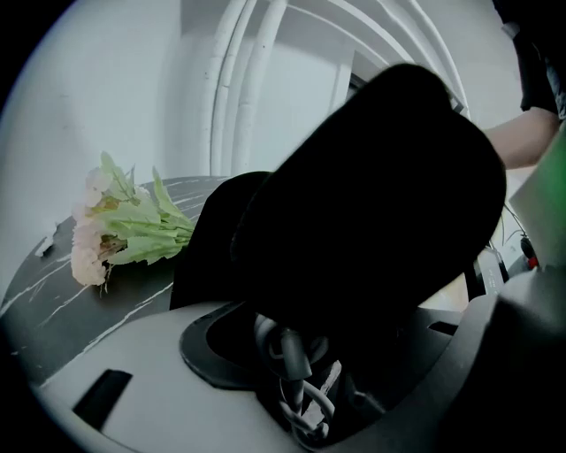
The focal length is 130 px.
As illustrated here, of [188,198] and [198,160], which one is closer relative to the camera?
[188,198]

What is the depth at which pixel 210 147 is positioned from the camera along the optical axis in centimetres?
51.8

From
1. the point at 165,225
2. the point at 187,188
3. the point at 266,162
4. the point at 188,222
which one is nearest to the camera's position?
the point at 165,225

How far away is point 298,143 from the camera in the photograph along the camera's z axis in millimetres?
803

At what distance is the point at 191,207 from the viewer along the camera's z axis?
0.218 metres

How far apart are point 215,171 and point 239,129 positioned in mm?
228

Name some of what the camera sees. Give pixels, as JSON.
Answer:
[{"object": "bag", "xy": [381, 203]}, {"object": "pale coiled cord", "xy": [292, 363]}]

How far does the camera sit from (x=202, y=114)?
16.34 inches

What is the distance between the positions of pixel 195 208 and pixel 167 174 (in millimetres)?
702

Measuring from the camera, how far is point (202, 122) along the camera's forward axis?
434 mm

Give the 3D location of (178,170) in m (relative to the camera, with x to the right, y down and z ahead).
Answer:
(-0.580, -0.302, 0.574)

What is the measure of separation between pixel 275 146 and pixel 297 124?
0.686ft

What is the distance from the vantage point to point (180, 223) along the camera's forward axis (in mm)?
117

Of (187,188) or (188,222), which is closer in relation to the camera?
(188,222)

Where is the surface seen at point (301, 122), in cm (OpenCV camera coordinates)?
(9.6, -66.9, 73.1)

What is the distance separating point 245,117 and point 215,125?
5.46 inches

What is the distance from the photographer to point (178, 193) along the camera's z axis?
0.260 m

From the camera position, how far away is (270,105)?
24.14 inches
